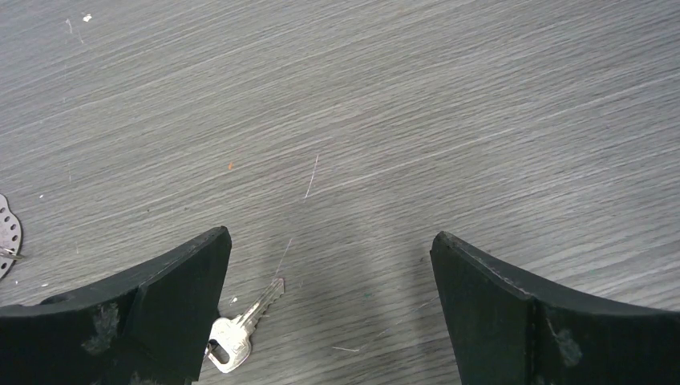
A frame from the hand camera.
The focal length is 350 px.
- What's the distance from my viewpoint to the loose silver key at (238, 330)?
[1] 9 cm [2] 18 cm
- [2]
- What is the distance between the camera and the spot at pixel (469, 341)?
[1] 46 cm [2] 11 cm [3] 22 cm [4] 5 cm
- [2]
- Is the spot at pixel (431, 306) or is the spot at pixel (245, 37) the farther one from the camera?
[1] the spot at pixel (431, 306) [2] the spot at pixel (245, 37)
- [2]
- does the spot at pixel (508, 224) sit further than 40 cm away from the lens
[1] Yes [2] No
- [2]
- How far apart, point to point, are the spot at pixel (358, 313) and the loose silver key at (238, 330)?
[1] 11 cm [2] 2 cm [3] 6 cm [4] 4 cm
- [3]
